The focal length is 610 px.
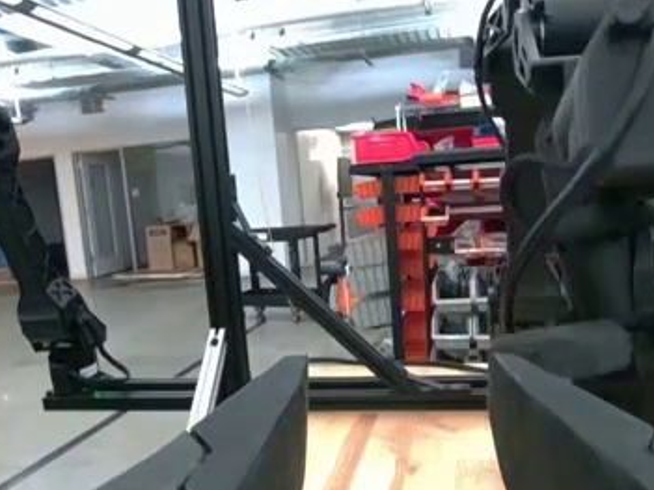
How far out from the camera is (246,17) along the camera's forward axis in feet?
16.714

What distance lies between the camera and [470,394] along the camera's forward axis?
2.270ft

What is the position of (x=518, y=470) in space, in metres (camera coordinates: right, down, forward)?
(0.029, 0.034, 0.089)

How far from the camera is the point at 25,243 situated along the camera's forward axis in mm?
757

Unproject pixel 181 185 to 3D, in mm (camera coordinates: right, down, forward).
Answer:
(-1376, -560, 5750)

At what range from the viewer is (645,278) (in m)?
0.283

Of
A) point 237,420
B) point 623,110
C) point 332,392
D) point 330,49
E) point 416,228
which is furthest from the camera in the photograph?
point 330,49

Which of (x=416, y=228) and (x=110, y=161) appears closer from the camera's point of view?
(x=416, y=228)

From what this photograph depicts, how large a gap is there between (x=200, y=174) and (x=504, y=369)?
0.669 m

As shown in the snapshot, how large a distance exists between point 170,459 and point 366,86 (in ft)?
18.492

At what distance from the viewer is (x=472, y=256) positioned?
2.314m

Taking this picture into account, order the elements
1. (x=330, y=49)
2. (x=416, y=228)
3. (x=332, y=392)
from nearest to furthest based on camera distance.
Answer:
(x=332, y=392) < (x=416, y=228) < (x=330, y=49)

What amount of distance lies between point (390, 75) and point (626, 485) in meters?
5.679

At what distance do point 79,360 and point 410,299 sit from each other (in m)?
1.981

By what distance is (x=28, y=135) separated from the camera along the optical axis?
567.3 centimetres

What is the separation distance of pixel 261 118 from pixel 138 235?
1.627 meters

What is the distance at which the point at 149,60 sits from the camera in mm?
5414

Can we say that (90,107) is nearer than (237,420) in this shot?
No

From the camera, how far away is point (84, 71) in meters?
5.587

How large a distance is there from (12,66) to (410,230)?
449.5 centimetres

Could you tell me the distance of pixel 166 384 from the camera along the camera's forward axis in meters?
0.816

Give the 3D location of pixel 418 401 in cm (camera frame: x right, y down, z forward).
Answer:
(10.9, 18.7, 70.6)
